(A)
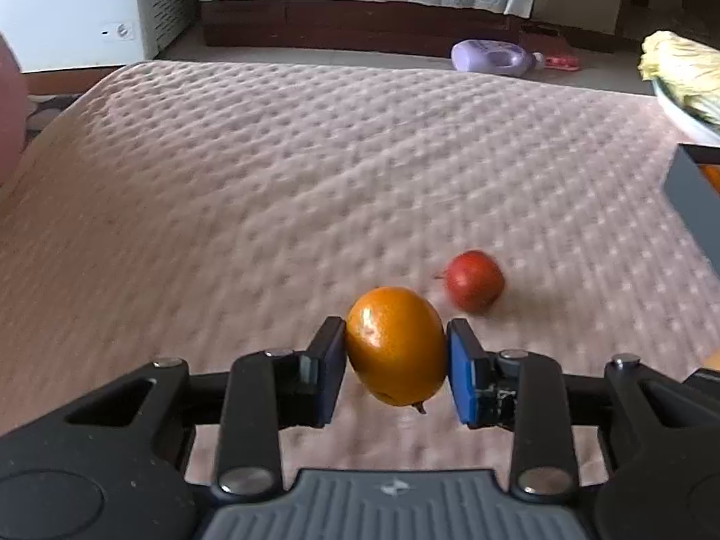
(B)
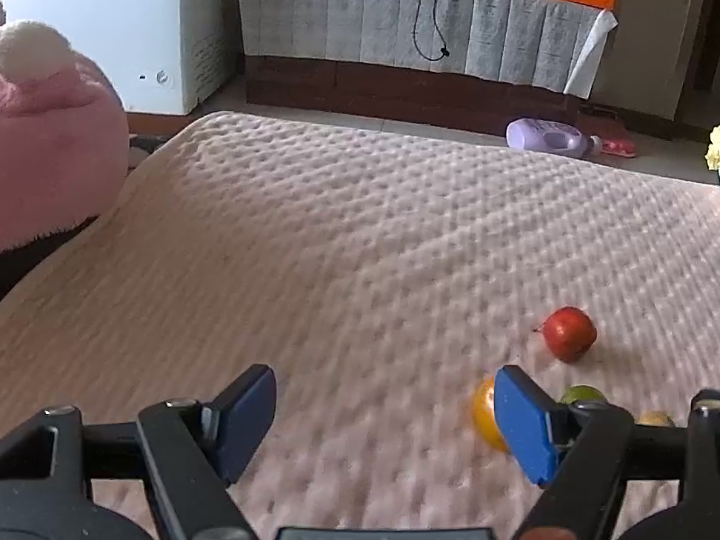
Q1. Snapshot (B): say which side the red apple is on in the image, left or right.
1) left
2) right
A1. 2

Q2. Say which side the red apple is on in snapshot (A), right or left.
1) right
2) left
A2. 1

